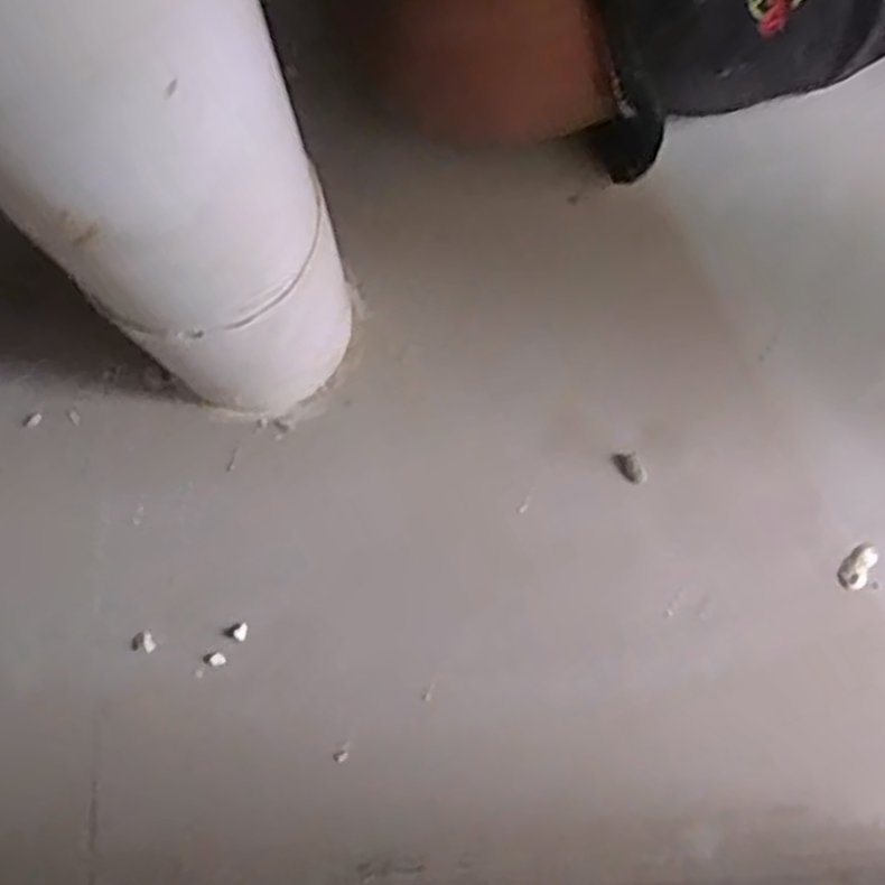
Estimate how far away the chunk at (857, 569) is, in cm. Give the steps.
Endpoints: (866, 542), (848, 590)
Real size ≈ 2.3 cm
Size in pixels = √((866 - 848)² + (590 - 542)²) = 51 px
Focal length ≈ 900 px
Depth = focal length · real size / size in pixels = 900 · 2.3 / 51 = 40.6 cm
